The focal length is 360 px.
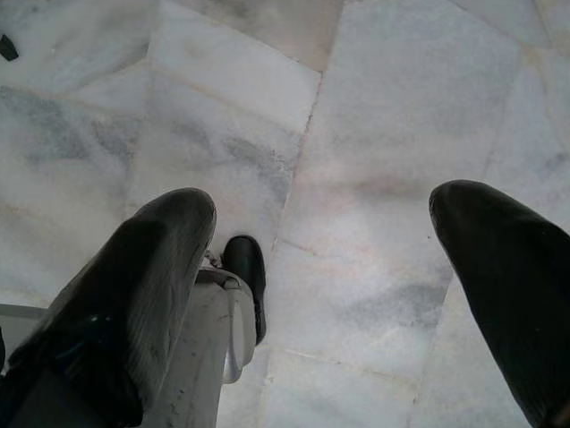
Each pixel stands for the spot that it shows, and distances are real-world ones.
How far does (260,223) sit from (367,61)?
0.334m

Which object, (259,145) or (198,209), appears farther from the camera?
(259,145)

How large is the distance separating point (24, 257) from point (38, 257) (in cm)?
2.6

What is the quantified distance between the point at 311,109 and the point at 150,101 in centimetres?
28.1

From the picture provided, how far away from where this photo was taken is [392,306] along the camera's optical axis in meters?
0.644

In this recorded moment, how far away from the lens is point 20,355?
5.4 centimetres

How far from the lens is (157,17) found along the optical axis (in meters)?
0.625

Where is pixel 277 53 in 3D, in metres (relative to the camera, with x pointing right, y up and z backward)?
(-0.012, 0.276, -0.622)

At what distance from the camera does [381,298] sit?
0.643 meters

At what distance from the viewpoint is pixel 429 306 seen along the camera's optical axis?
64.7cm

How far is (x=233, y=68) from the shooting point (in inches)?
24.56

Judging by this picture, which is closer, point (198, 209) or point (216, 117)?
point (198, 209)

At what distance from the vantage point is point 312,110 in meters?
0.624

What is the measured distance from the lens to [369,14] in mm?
619

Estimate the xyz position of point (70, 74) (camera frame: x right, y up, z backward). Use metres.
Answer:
(-0.378, 0.245, -0.635)

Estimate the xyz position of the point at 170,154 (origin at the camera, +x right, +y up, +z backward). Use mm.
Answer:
(-200, 104, -632)

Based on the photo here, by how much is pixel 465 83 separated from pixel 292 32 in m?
0.313

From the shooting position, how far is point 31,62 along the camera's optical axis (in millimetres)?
636

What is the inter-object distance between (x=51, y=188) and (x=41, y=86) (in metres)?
0.181

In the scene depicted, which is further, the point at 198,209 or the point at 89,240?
the point at 89,240

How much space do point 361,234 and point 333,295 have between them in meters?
0.118
